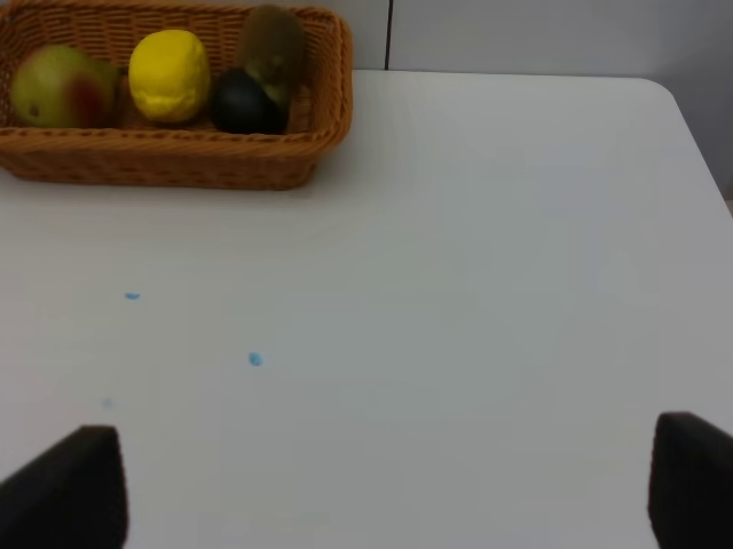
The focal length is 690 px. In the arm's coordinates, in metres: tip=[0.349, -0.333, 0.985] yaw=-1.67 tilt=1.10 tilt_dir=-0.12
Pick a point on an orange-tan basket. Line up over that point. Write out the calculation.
Orange-tan basket: at (135, 151)
Going straight down, the gripper lands: below the image
Offset right in the image ≈ -0.158 m
Offset up in the image ≈ 0.330 m
Image right, in the arm's axes = (cos(yaw), sin(yaw)) = (cos(-1.67), sin(-1.67)) = (-0.099, -0.995)
Image up, in the arm's axes = (-sin(yaw), cos(yaw)) = (0.995, -0.099)
Move = offset right · image right + offset up · image up = -0.158 · (-0.099, -0.995) + 0.330 · (0.995, -0.099) = (0.344, 0.125) m
New position = tip + move = (0.349, -0.333) + (0.344, 0.125) = (0.693, -0.208) m
Distance to move = √(0.344² + 0.125²) = 0.366 m
Already lined up (within 0.02 m)? 0.366 ≥ 0.02, so no
